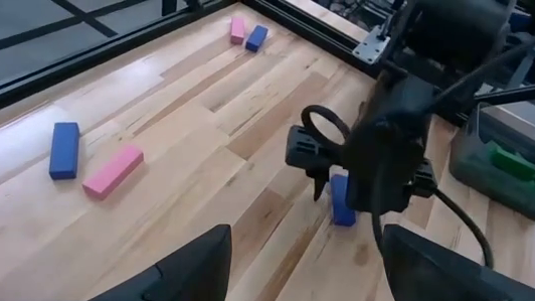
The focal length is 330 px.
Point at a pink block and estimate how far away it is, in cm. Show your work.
Position in the image: (99, 185)
Edge pixels: (89, 195), (137, 147)
Apparent span = √((137 − 89)² + (195 − 147)²) = 68 px
Physical span ≈ 7.8 cm
Depth = focal length × physical span ÷ apparent span = 330 × 7.8 ÷ 68 = 37.9 cm
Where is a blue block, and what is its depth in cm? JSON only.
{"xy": [62, 170], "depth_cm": 35.8}
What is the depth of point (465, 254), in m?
0.46
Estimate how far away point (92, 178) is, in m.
0.36
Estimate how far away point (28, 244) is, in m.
0.32
